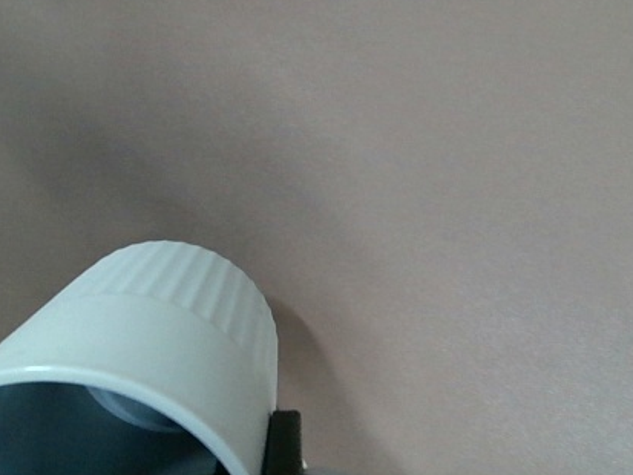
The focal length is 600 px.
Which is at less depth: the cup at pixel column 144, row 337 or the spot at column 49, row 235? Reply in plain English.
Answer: Of the spot at column 49, row 235 and the cup at pixel column 144, row 337, the one nearer the lens is the cup at pixel column 144, row 337.
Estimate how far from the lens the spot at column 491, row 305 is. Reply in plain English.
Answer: In this image, the depth of the spot at column 491, row 305 is roughly 22.5 centimetres.
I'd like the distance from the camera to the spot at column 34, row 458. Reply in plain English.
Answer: Looking through the camera, the spot at column 34, row 458 is about 17.0 centimetres away.
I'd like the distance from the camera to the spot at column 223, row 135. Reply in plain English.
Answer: The picture puts the spot at column 223, row 135 at a depth of 23.6 centimetres.
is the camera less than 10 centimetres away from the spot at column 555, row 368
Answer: No
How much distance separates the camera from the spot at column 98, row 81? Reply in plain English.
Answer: The spot at column 98, row 81 lies at roughly 24.0 centimetres from the camera.
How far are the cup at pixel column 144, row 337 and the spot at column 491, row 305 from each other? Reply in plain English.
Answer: The actual distance between the cup at pixel column 144, row 337 and the spot at column 491, row 305 is close to 14.1 centimetres.
